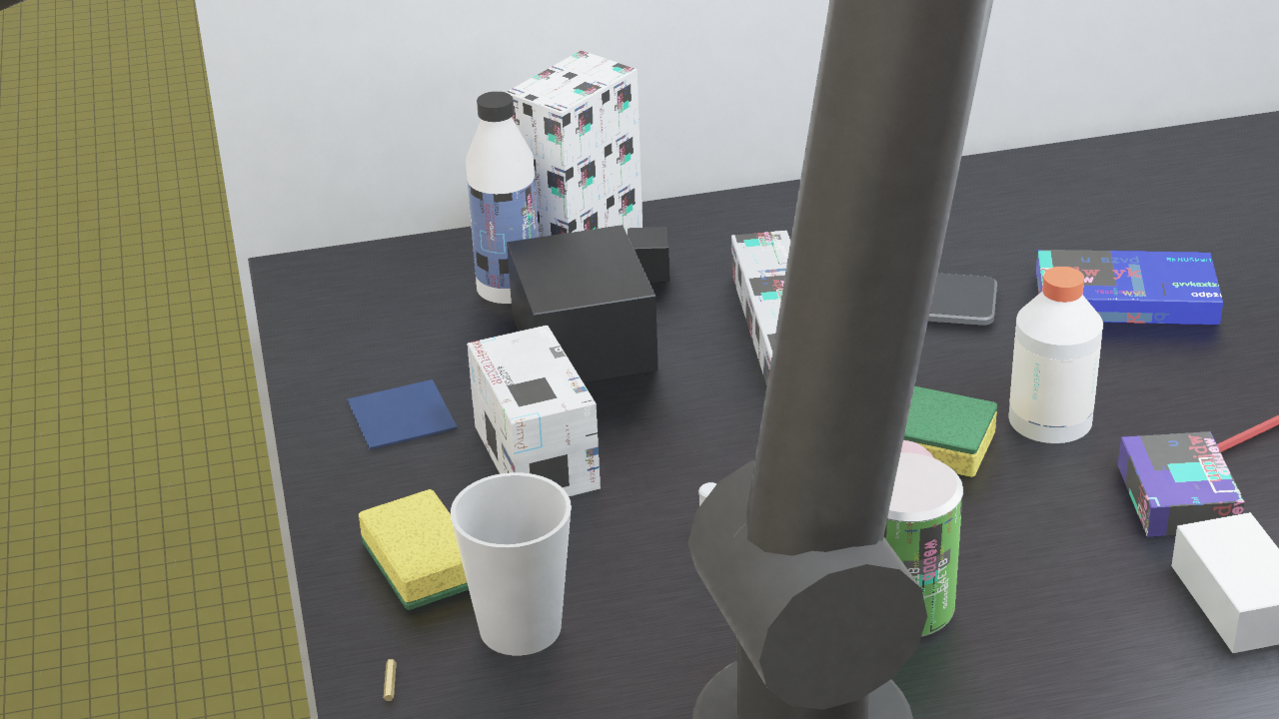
The distance from the tile at (402, 414) to point (355, 533) is 15 centimeters.
Point (355, 533) lies at roughly 157 centimeters from the camera.
The distance from the camera to the tile at (402, 414) comes out to 169 centimeters.
A string stretched from point (421, 153) to the box at (587, 300) would measure 34 centimeters.
Depth-wise, of point (970, 443) and point (1124, 161), the nearer is point (970, 443).
Relative to the camera, the box at (587, 300) sits at a depth of 169 centimeters.
The camera sees point (660, 193) at a depth of 204 centimeters.
In camera coordinates, point (421, 153) has a depth of 196 centimeters.
